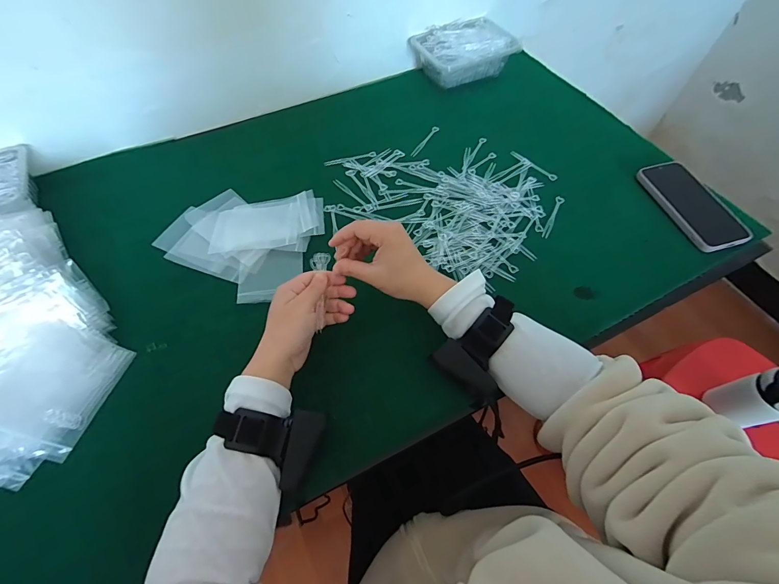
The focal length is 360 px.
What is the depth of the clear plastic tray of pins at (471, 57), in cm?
68.0
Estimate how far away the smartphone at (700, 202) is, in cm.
51.9
